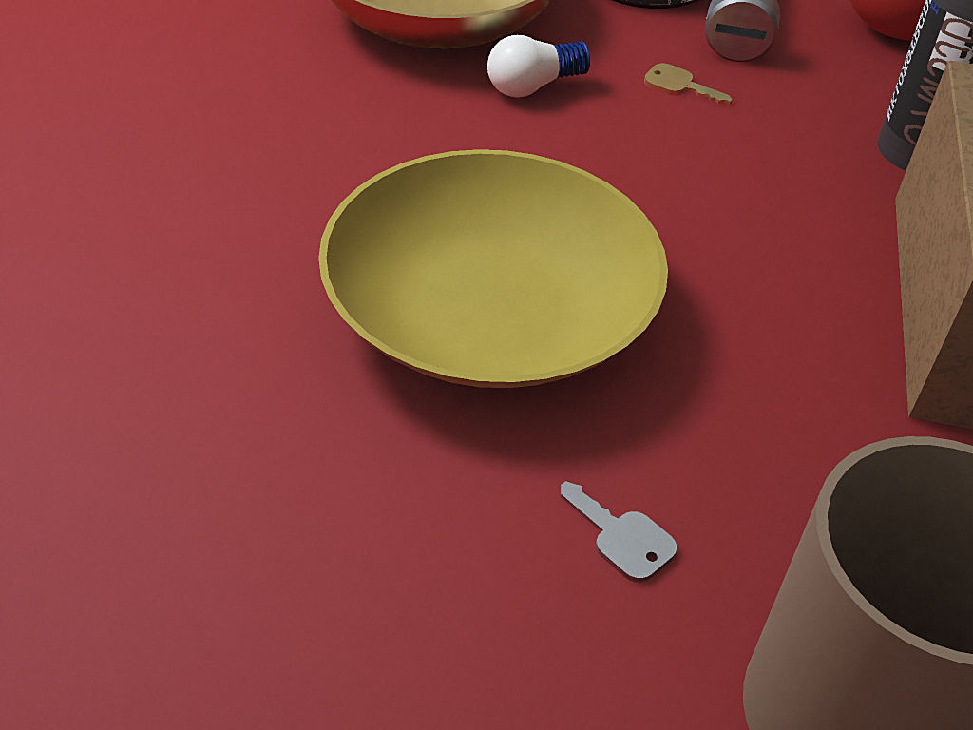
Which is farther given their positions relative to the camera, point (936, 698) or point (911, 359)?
point (911, 359)

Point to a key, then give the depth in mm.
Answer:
[679,83], 617 mm

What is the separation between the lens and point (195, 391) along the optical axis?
45.8 cm

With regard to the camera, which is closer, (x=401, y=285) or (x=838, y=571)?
(x=838, y=571)

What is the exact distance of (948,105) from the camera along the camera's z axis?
49.3 centimetres

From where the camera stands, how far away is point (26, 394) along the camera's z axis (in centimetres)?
45.2

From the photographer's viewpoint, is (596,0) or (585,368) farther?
(596,0)

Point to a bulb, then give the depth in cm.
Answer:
(533, 64), 58.5 cm

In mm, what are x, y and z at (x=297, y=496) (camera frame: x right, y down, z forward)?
(-67, 47, 426)

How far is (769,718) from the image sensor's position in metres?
0.356

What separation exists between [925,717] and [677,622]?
0.342ft

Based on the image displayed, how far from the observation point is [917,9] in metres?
0.625

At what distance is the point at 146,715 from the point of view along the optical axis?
0.366 metres

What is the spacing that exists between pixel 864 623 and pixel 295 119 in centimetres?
38.9

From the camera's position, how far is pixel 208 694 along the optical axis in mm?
372

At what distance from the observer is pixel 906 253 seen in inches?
20.44

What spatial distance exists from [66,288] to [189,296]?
0.168 ft

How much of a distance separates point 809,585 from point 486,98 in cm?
35.7

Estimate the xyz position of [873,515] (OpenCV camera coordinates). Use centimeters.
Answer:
(11.6, 4.5, 35.7)
